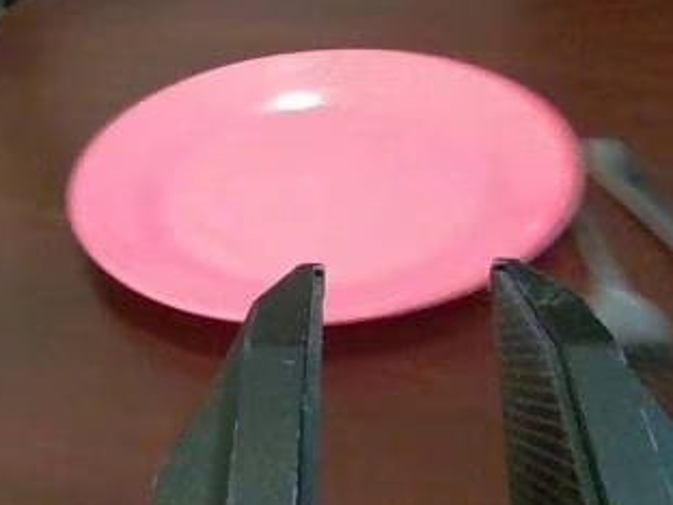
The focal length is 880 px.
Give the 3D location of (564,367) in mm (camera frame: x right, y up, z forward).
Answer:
(21, -10, 83)

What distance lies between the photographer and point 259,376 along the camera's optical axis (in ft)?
0.259

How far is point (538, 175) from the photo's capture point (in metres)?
0.338

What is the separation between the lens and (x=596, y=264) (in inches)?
12.07

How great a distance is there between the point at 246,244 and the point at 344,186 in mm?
52

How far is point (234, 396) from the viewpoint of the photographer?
0.078 m

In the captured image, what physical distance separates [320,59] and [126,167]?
0.390ft

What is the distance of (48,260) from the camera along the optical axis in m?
0.336

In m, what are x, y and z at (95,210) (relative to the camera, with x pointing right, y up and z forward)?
(-0.094, 0.017, 0.340)

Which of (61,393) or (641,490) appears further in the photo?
(61,393)

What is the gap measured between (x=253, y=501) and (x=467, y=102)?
0.343 m

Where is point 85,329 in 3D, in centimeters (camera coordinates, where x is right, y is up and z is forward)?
(-8.6, -2.6, 30.0)

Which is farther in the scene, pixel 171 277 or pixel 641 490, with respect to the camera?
pixel 171 277

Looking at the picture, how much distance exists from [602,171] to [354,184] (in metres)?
0.099

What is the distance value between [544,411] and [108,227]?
270 mm

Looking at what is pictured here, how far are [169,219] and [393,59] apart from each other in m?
0.150

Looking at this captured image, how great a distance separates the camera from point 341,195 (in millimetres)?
349

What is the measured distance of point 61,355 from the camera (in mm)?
291

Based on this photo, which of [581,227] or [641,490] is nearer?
[641,490]

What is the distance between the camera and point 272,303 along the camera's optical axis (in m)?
0.090

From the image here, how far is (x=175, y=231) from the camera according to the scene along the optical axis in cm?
33.7
